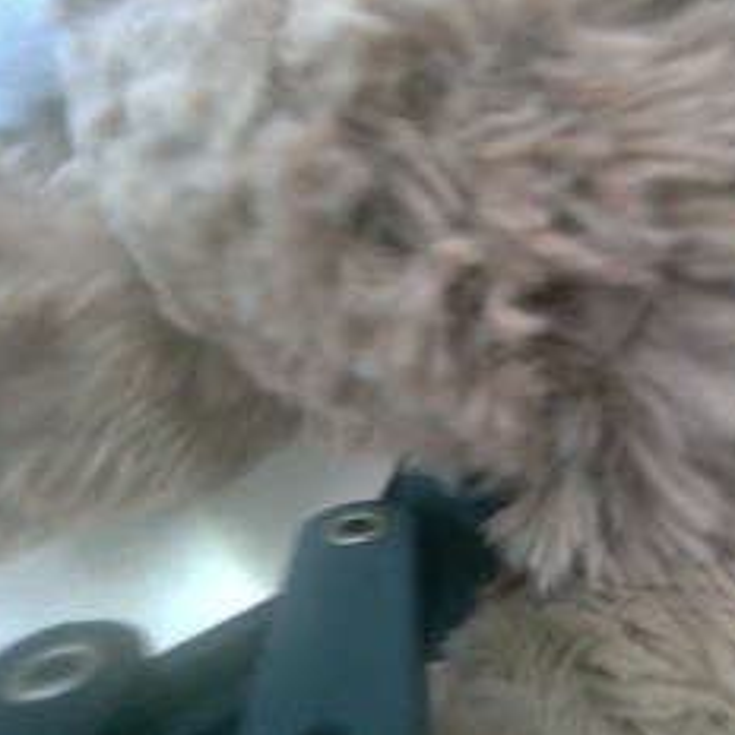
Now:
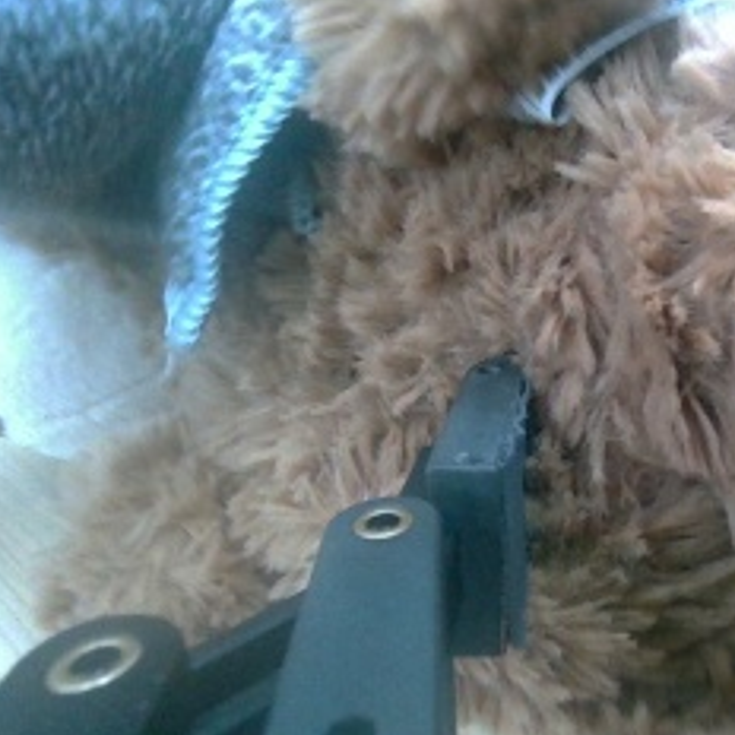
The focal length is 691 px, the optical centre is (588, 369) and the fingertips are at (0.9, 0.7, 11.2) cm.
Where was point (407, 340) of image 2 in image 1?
[720, 15]
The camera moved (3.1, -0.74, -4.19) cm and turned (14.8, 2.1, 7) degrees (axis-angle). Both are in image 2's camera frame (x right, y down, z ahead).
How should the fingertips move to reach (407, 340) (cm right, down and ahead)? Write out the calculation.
Same point in image 1: (720, 15)
Lens distortion: small
With the camera's turn undone = (720, 15) rotated by (-14.8, -2.1, -7) degrees = (654, 209)
Parallax in x = 654 − 407 = 247 px
Pixels from centre = 654 − 588 = 66 px
Depth = (focal length × move right − pixels from centre × move ahead) ÷ parallax = (691 × 3.1 − 66 × (-4.19)) ÷ 247 = (2142.1 − (-276.54)) ÷ 247 = 2418.64 ÷ 247 = 9.8 cm
Right of the camera = (x − centre x) × depth ÷ focal length = (407 − 588) × 9.8 ÷ 691 = -2.6 cm
Down from the camera = (y − centre y) × depth ÷ focal length = (340 − 369) × 9.8 ÷ 691 = -0.4 cm
From the fingertips = (right, down, depth) − fingertips = (-2.6, -0.4, 9.8) − (0.9, 0.7, 11.2) = (-3.5, -1.1, -1.4) cm
Between the fingers? maybe
